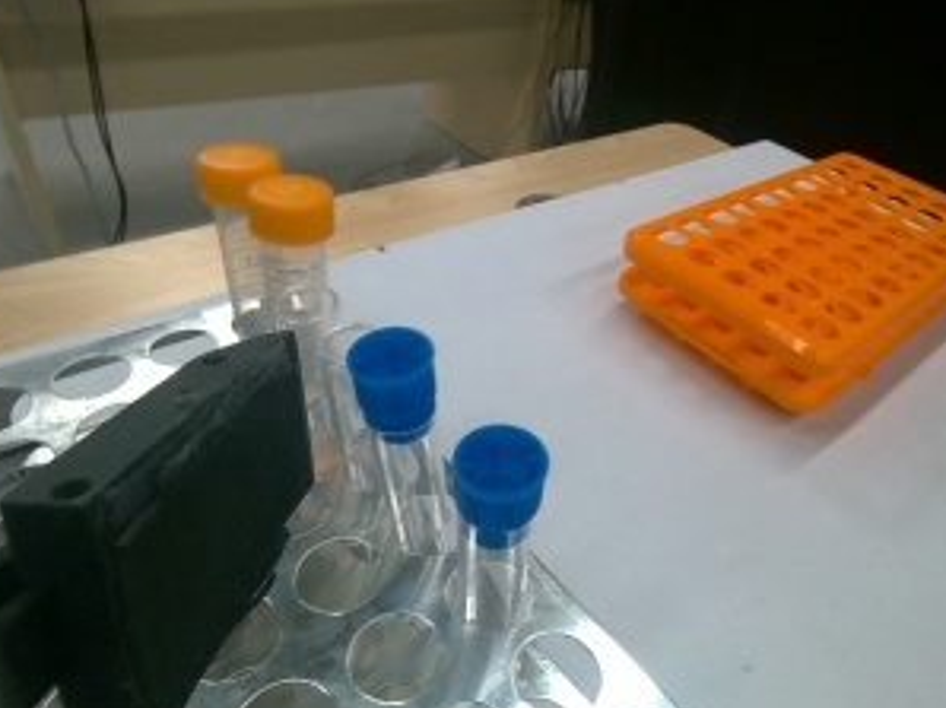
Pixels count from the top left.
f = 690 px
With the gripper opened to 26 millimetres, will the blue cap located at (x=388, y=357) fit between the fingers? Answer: yes
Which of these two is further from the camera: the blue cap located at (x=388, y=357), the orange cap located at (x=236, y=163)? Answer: Looks like the orange cap.
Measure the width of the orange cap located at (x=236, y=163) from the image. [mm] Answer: It measures about 20 millimetres.
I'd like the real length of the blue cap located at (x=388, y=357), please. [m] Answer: It's 0.021 metres long.
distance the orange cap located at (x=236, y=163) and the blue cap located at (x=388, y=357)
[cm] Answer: roughly 8.8 centimetres
